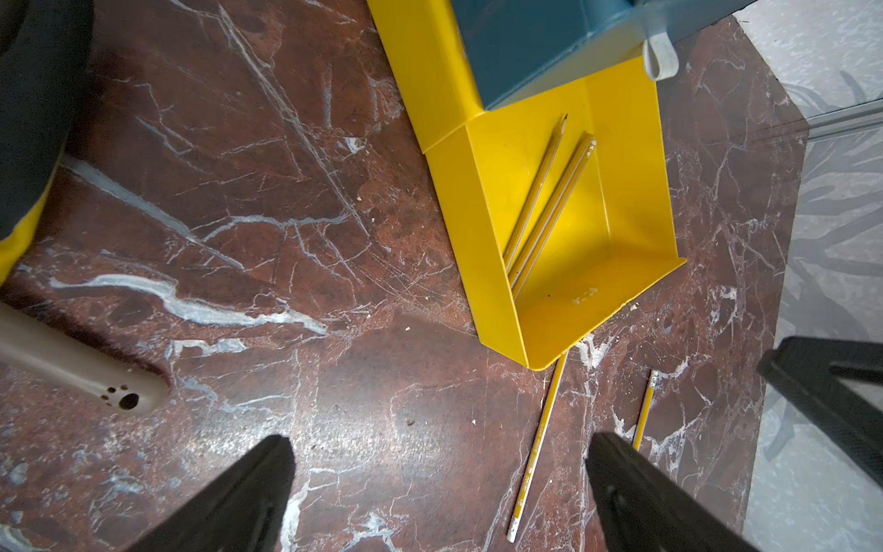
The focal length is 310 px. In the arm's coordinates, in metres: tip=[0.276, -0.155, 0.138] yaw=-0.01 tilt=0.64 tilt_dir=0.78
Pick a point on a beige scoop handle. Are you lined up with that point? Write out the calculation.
Beige scoop handle: pixel (84, 374)
Spot straight below the gripper: (350, 348)
Error right in the picture ≈ -0.123 m
Error up in the picture ≈ 0.007 m (measured parallel to the ground, though from here the point appears below the landing spot)
Picture right, in the arm's axes = (cos(yaw), sin(yaw)) = (cos(-0.01), sin(-0.01)) = (1.000, -0.010)
Picture up, in the arm's axes = (-sin(yaw), cos(yaw)) = (0.010, 1.000)
Move = error right · picture right + error up · picture up = -0.123 · (1.000, -0.010) + 0.007 · (0.010, 1.000) = (-0.123, 0.008) m
Target = tip + move = (0.276, -0.155) + (-0.123, 0.008) = (0.153, -0.147) m
Distance to move = √((-0.123)² + 0.008²) = 0.123 m
Lined up (within 0.02 m)? 0.123 ≥ 0.02, so no
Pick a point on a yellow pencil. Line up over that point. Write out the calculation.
Yellow pencil: pixel (544, 416)
Spot straight below the gripper: (350, 348)
Error right in the picture ≈ 0.179 m
Error up in the picture ≈ -0.082 m
Picture right, in the arm's axes = (cos(yaw), sin(yaw)) = (cos(-0.01), sin(-0.01)) = (1.000, -0.010)
Picture up, in the arm's axes = (-sin(yaw), cos(yaw)) = (0.010, 1.000)
Move = error right · picture right + error up · picture up = 0.179 · (1.000, -0.010) + (-0.082) · (0.010, 1.000) = (0.178, -0.084) m
Target = tip + move = (0.276, -0.155) + (0.178, -0.084) = (0.454, -0.239) m
Distance to move = √(0.178² + (-0.084)²) = 0.197 m
Lined up already (within 0.02 m)? 0.197 ≥ 0.02, so no
